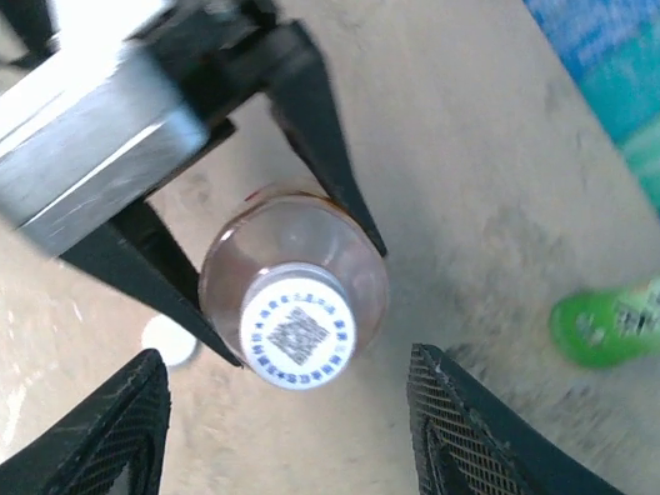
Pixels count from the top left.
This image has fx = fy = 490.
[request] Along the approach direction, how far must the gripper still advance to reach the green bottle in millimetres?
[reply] 236
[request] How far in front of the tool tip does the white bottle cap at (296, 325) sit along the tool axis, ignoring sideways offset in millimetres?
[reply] 24
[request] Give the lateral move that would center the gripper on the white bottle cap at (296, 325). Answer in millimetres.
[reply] 2 right
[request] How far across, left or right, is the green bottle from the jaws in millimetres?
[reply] 255 right
